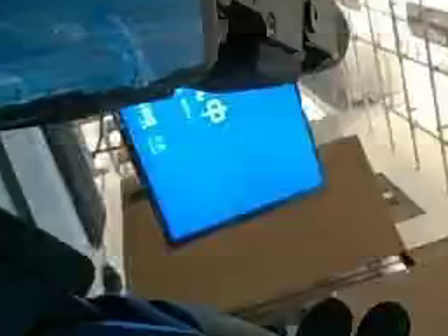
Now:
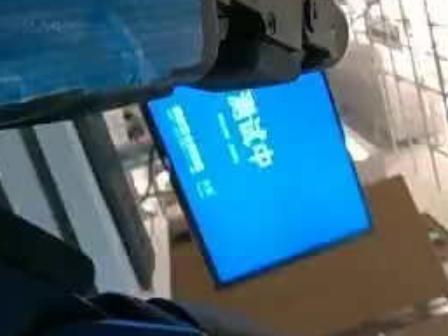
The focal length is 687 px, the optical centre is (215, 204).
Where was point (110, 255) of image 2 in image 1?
[59, 215]
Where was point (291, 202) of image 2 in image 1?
[245, 159]
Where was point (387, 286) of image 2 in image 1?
[341, 245]
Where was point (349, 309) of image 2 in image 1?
[303, 267]
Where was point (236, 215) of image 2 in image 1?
[188, 171]
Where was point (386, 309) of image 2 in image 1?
[339, 267]
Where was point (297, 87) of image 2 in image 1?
hidden
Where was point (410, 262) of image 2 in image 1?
[364, 221]
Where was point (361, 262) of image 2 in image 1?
[316, 221]
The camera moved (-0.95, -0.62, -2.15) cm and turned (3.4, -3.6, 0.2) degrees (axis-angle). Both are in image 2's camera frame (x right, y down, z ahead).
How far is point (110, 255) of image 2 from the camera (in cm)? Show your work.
In image 1: (59, 215)
Lens distortion: small
With the camera's turn undone = (59, 215) rotated by (-3.4, 3.6, -0.2) degrees = (104, 256)
Parallax in x = 104 - 110 = -6 px, too small to triangulate
Depth by eye: about 116.2 cm
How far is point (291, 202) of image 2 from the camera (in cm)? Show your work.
In image 1: (245, 159)
Lens distortion: small
With the camera's turn undone = (245, 159) rotated by (-3.4, 3.6, -0.2) degrees = (288, 200)
Parallax in x = 288 - 291 = -3 px, too small to triangulate
Depth by eye: about 135.8 cm
